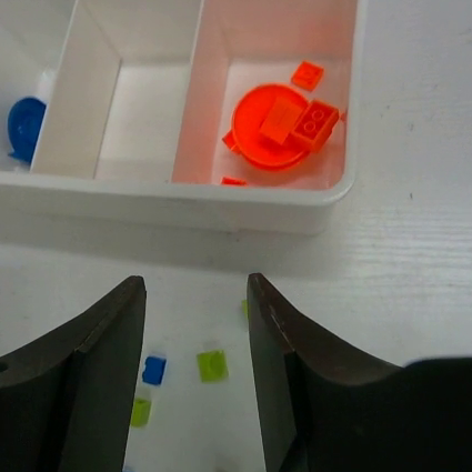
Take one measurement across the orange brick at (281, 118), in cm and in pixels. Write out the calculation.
Actual span ≈ 2.2 cm
Endpoints: (271, 138), (290, 102)
Span in the image = √((290 - 271)² + (138 - 102)²) = 41 px
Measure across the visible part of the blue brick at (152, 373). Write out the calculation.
Actual span ≈ 1.7 cm
Endpoints: (150, 384), (157, 356)
Span in the image = √((157 - 150)² + (384 - 356)²) = 29 px
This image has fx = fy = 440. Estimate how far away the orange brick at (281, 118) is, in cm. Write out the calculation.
Depth = focal length × actual span / span in the image = 440 × 2.2 / 41 = 23.6 cm
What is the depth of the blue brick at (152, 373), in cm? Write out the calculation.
Depth = focal length × actual span / span in the image = 440 × 1.7 / 29 = 25.8 cm
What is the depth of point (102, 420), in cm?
8.8
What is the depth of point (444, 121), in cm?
26.0
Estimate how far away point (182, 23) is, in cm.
28.2
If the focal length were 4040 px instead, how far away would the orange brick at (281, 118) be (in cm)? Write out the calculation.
Depth = focal length × actual span / span in the image = 4040 × 2.2 / 41 = 216.8 cm
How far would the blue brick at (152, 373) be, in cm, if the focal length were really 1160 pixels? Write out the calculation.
Depth = focal length × actual span / span in the image = 1160 × 1.7 / 29 = 68.0 cm
